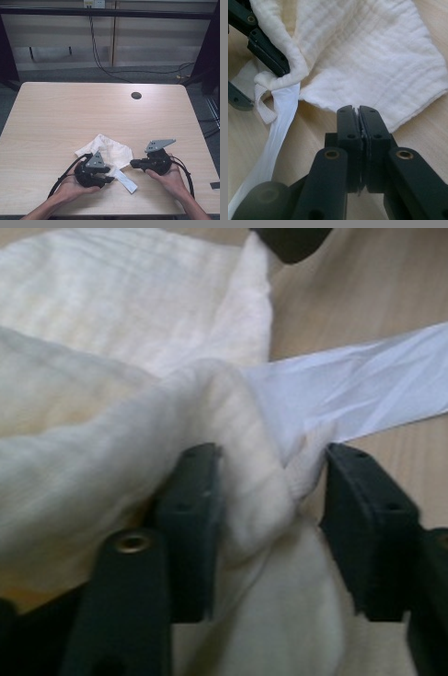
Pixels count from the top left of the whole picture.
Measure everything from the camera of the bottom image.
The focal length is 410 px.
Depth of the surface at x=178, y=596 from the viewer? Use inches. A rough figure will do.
3 inches
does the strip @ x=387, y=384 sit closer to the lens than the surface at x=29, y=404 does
no
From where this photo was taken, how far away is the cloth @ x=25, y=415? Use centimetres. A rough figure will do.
11 centimetres
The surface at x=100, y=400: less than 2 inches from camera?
no
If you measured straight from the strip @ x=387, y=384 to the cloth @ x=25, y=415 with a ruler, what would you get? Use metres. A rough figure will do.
0.11 metres
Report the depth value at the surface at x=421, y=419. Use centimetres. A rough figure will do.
13 centimetres
